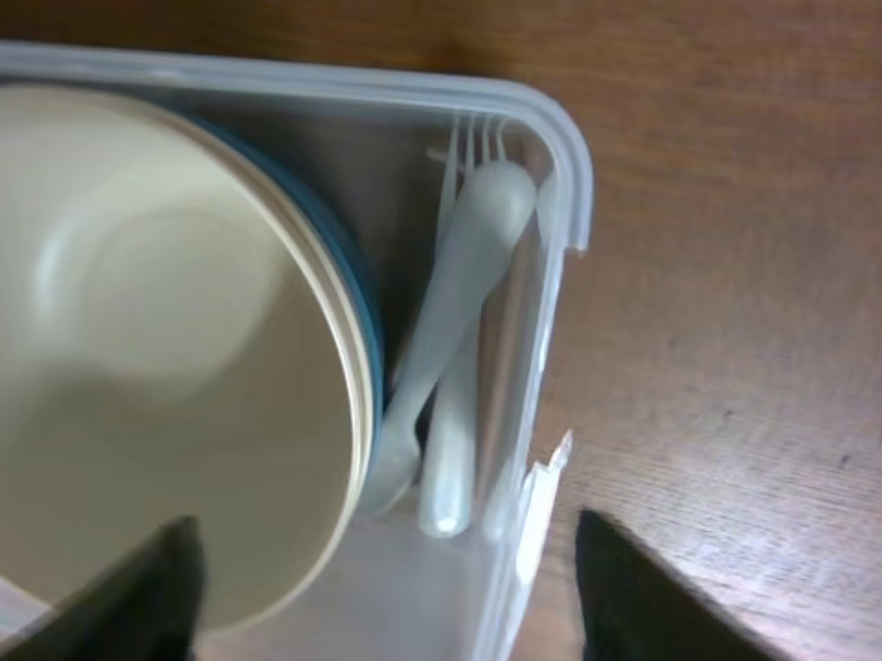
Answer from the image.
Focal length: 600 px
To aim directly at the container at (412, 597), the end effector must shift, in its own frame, down.
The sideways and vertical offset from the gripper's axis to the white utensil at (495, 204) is 37 mm to the right and 29 mm up.
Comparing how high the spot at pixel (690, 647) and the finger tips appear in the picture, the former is lower.
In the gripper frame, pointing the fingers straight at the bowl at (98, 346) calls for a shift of 110 mm to the left and 33 mm down.
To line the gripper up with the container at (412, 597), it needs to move 18 mm to the right.
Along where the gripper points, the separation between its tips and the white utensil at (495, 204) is 112 mm.
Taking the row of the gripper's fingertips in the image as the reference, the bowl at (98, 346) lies above it.
